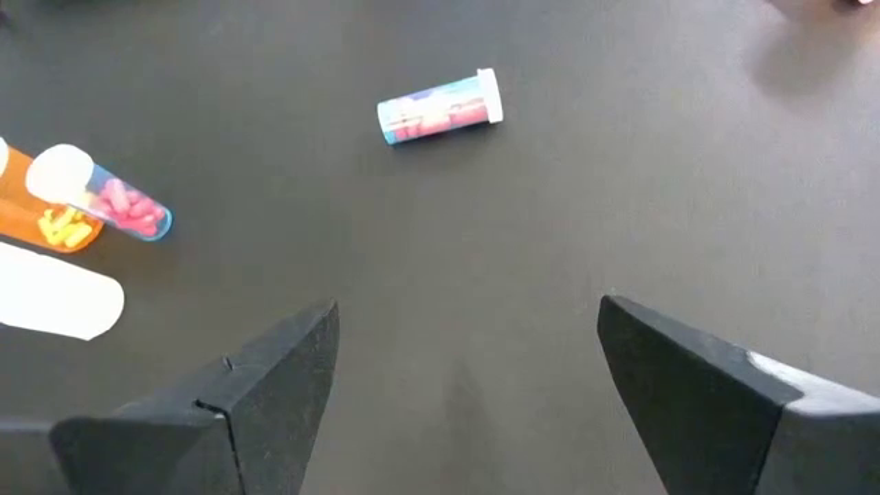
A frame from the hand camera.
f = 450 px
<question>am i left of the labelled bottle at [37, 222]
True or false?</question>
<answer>False</answer>
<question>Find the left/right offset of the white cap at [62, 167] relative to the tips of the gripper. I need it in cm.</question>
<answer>18.0 centimeters left</answer>
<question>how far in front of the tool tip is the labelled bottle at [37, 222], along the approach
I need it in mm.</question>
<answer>130 millimeters</answer>
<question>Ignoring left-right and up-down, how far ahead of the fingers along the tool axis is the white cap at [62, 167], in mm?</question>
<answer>104 millimeters</answer>
